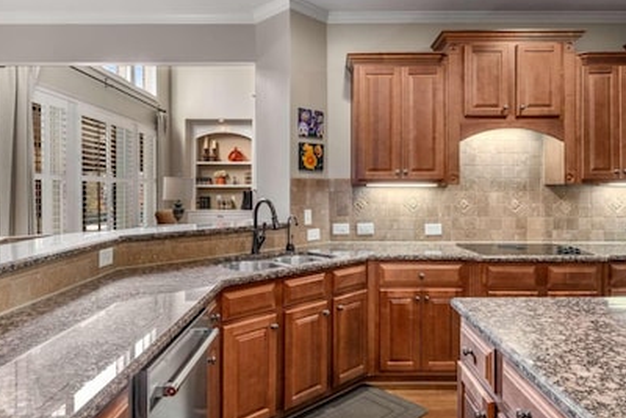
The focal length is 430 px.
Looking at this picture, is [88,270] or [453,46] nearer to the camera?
[88,270]

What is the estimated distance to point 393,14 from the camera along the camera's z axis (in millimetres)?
3333

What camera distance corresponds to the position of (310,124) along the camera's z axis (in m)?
3.29

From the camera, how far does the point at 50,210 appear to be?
450 cm

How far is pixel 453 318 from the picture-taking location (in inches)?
115

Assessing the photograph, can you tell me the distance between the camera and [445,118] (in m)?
3.10

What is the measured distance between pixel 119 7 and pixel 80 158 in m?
2.22

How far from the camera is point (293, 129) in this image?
3.20 m

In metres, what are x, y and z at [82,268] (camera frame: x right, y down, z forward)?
(-1.08, 0.27, 2.08)

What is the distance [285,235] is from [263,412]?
3.99 ft

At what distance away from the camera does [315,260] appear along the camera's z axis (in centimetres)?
274

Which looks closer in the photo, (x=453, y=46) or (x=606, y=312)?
(x=606, y=312)

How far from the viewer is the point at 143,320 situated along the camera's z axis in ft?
5.01

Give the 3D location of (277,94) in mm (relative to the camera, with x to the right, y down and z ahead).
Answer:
(-262, -870, 3233)

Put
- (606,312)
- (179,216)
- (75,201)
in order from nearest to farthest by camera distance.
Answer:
(606,312), (75,201), (179,216)

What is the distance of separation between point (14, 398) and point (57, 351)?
279 millimetres

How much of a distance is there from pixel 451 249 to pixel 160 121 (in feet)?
18.4

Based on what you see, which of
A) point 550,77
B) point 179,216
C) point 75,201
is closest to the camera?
point 550,77

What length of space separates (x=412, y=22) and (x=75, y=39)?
8.81 ft

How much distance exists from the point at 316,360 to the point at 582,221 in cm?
241

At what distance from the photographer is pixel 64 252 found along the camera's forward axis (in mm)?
1869

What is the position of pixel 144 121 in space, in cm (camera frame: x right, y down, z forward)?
(-253, -134, 657)

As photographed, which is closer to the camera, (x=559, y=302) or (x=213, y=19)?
(x=559, y=302)
